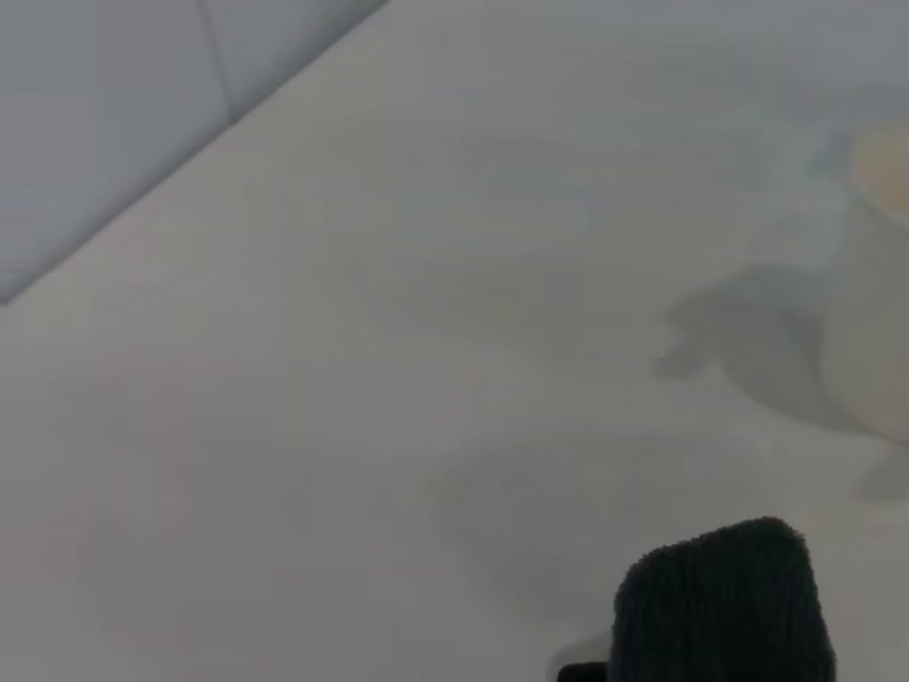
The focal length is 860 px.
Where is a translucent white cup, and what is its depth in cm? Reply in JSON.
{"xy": [867, 334], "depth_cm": 25.6}
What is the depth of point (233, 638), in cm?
23.4
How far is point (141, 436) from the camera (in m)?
0.29
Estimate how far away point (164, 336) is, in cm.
32.9
